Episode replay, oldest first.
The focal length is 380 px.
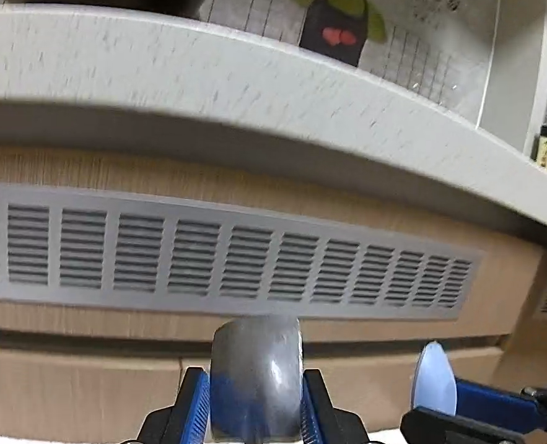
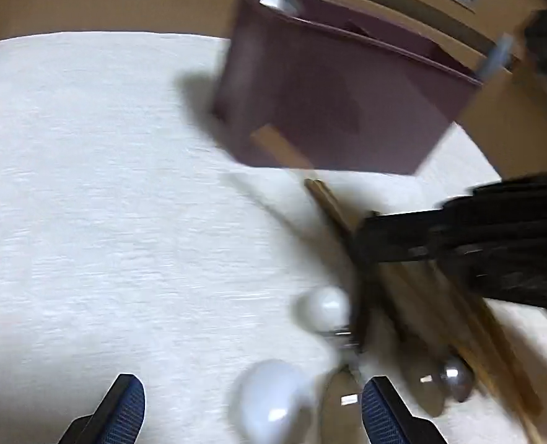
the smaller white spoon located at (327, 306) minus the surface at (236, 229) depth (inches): -1.2
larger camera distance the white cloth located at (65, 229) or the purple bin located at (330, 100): purple bin
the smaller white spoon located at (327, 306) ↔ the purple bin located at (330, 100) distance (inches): 4.9
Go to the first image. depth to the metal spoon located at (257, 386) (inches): 4.2
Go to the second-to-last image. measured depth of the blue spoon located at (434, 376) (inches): 5.7
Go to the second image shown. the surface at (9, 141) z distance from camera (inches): 7.9
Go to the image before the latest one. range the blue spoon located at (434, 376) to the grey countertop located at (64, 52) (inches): 9.4
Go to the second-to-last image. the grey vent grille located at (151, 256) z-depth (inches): 9.5
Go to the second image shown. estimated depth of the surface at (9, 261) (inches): 6.0
